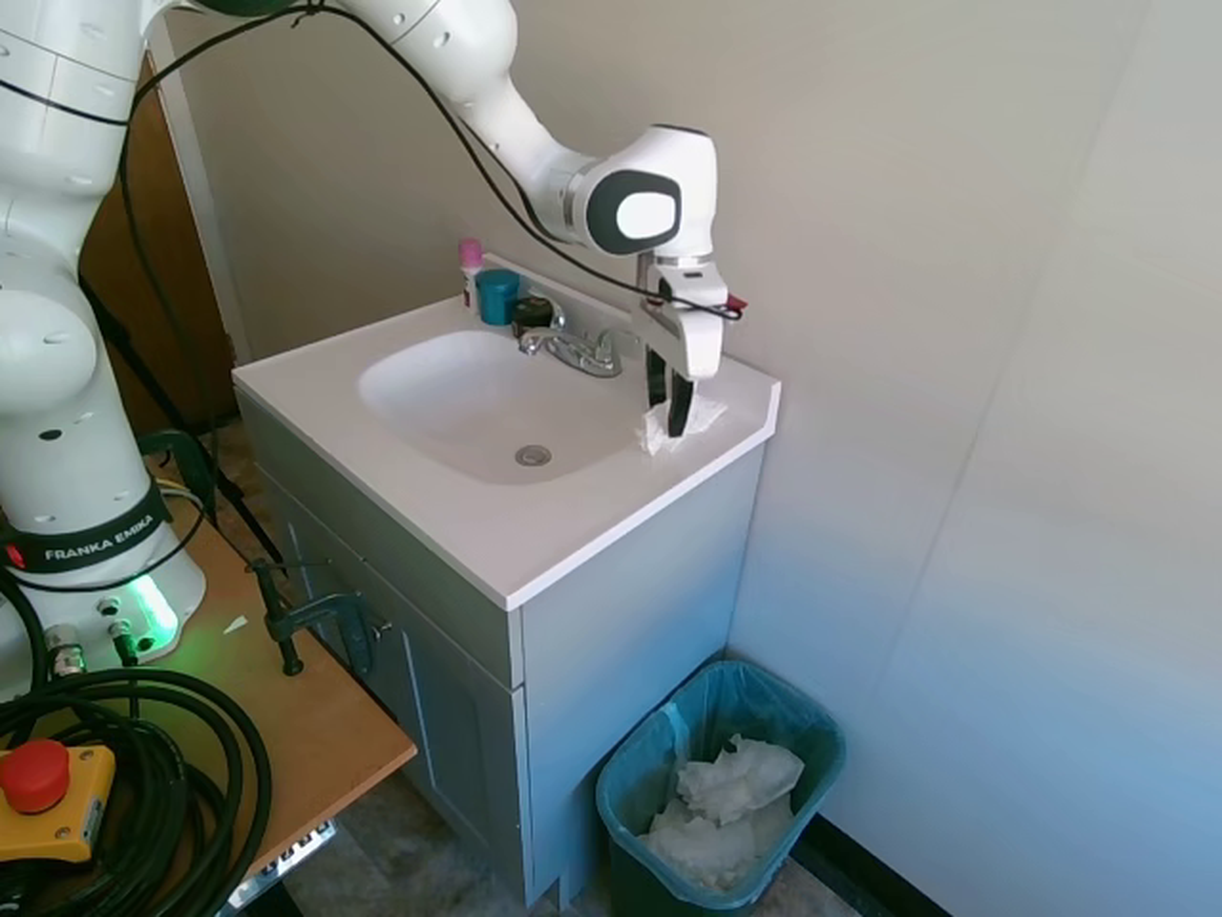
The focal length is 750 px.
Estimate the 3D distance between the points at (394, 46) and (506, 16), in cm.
9.6
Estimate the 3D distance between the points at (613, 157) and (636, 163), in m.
0.027
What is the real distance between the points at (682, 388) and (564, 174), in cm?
27.1
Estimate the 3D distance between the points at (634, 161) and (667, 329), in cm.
19.1
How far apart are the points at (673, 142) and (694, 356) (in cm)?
22.0
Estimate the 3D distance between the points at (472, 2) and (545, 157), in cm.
22.5
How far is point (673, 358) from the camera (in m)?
0.861
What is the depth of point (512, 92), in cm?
75.5
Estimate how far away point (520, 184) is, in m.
0.819
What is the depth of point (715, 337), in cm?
81.5
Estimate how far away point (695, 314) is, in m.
0.807
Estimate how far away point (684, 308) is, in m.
0.811
